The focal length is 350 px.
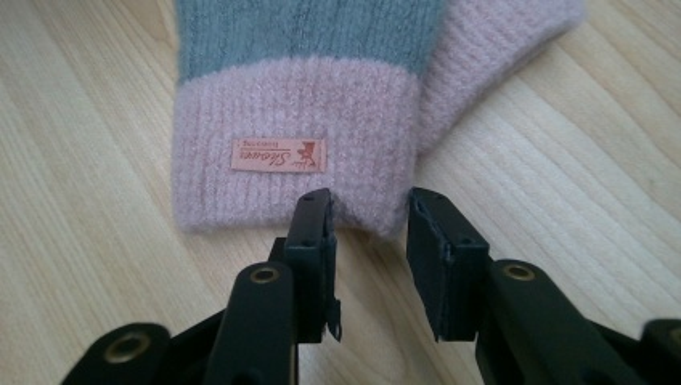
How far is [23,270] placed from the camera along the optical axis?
0.422 ft

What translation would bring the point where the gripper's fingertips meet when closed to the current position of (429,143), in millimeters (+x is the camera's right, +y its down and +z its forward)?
(22, -23, 7)

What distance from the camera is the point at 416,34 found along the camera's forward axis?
0.358ft

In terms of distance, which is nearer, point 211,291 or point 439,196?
point 439,196

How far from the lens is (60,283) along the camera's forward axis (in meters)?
0.126

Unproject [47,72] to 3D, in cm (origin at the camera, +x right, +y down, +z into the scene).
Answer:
(-12.2, -5.0, 14.4)

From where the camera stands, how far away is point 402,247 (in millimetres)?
116

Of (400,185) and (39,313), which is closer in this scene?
(400,185)

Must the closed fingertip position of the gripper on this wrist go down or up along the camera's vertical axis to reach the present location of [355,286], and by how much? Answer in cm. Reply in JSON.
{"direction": "down", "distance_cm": 2.4}

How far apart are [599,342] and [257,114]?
103 mm

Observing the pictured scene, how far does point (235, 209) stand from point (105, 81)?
83mm

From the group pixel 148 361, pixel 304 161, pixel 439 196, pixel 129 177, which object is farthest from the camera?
pixel 129 177

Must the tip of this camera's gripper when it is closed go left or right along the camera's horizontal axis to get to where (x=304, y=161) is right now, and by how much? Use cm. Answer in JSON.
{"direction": "left", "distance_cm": 2.0}

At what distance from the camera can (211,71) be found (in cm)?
12.0

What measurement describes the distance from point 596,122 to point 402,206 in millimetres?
81

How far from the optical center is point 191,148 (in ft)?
0.385

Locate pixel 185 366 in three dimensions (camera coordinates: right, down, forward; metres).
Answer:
(-0.027, 0.031, 0.061)

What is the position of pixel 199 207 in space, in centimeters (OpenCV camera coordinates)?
(-4.7, 0.5, 11.7)

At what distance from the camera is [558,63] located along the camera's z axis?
0.124m

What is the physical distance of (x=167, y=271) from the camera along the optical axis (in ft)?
0.402

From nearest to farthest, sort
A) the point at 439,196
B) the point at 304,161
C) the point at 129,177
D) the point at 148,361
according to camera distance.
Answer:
the point at 148,361 < the point at 439,196 < the point at 304,161 < the point at 129,177

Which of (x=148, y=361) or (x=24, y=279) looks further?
(x=24, y=279)

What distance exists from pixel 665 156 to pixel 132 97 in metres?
0.194

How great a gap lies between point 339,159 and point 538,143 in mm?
70

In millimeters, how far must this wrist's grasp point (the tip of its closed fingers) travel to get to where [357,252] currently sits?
15

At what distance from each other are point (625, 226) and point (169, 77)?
0.172 metres

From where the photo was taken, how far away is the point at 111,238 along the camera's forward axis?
0.127 meters
